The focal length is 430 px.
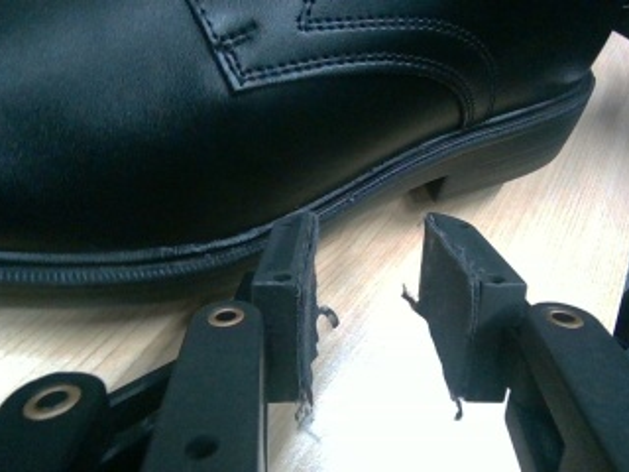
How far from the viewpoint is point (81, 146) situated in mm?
107

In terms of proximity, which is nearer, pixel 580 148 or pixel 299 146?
pixel 299 146

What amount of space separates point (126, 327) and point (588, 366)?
0.125 metres

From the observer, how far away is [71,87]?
10.5 centimetres

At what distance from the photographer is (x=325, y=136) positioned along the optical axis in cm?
12.6

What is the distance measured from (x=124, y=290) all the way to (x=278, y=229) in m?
0.056

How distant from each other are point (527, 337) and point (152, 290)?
0.330 ft

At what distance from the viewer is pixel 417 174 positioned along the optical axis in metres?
0.154

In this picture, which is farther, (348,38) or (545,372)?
(348,38)

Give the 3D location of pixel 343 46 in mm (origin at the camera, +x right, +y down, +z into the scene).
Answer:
(8, -52, 117)

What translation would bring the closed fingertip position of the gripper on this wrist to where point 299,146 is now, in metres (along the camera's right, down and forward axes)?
(-0.019, -0.033, 0.013)

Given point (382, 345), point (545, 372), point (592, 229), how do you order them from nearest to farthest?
point (545, 372) → point (382, 345) → point (592, 229)

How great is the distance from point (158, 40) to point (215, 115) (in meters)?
0.023

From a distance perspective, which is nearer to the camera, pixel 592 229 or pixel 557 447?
pixel 557 447

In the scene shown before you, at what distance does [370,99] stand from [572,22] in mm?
82

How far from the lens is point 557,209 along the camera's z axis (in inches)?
8.25

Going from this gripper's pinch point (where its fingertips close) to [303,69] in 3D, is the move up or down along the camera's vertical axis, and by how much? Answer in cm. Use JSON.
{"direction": "up", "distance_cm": 5.2}

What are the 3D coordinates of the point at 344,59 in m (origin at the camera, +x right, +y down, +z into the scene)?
(0.009, -0.049, 0.118)

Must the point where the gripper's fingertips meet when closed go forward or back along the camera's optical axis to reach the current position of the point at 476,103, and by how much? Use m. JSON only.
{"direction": "forward", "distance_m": 0.034}

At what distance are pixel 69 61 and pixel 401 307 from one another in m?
0.128

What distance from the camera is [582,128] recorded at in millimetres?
254

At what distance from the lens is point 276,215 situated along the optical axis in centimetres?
13.6

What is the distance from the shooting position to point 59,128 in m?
0.106

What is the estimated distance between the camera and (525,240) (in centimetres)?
19.3

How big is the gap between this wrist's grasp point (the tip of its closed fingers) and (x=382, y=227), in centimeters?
6.9

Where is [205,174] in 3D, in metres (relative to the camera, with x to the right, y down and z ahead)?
(-0.030, -0.017, 0.119)

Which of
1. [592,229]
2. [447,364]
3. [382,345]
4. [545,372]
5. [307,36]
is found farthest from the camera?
[592,229]
